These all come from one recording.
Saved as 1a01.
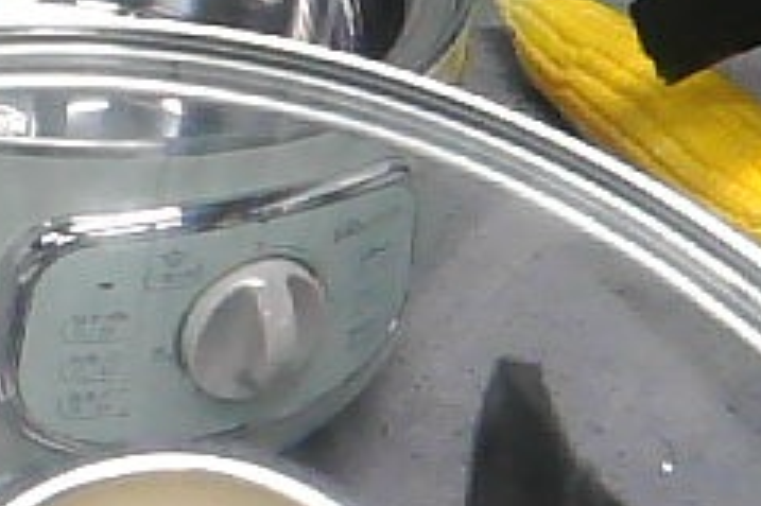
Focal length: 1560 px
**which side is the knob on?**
Left.

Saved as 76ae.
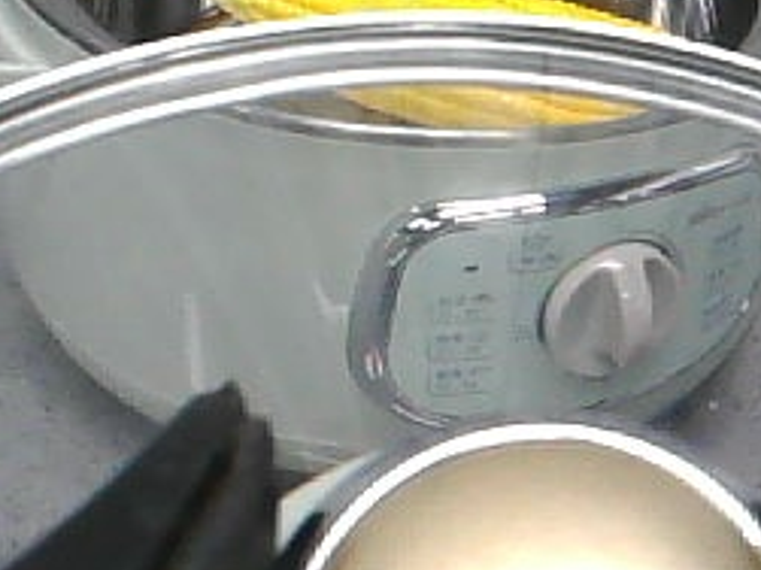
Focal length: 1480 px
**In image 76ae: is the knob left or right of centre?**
Right.

